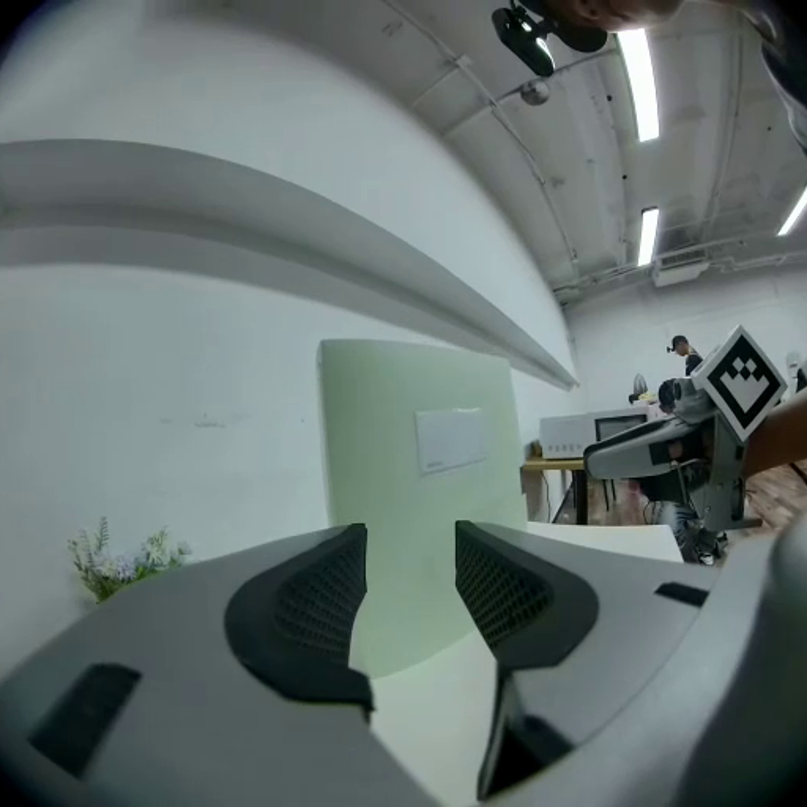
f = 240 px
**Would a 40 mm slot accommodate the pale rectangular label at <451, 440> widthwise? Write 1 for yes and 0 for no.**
0

